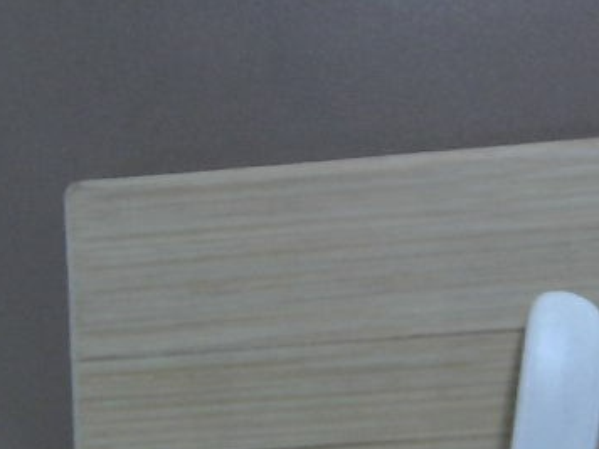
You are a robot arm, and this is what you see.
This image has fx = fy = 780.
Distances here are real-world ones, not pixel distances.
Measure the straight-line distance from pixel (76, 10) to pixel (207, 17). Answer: 0.034 m
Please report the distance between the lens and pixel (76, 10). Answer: 0.205 m
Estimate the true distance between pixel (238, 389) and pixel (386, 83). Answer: 0.083 m
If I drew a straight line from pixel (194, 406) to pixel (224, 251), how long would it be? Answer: 0.035 m
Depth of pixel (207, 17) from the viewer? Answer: 0.201 m
